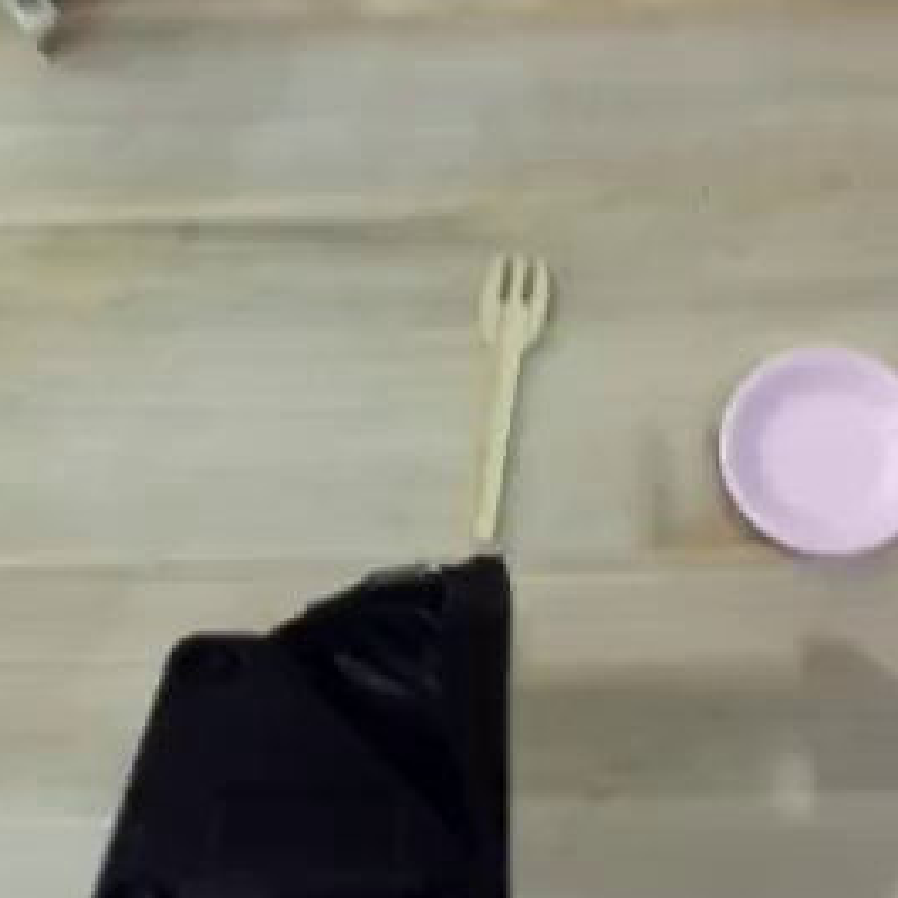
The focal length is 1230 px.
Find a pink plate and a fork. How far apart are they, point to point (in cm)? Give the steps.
Pink plate: pixel (828, 430), depth ≈ 45.9 cm
Fork: pixel (518, 281), depth ≈ 47.7 cm
Gap in the image plane ≈ 13.0 cm
Depth gap = 47.7 - 45.9 = 1.8 cm
Straight-line distance = √(gap in the image plane² + depth gap²) = √(13.0² + 1.8²) = 13.1 cm
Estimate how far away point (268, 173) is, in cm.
48.8
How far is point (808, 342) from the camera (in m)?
0.471
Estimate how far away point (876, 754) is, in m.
0.439
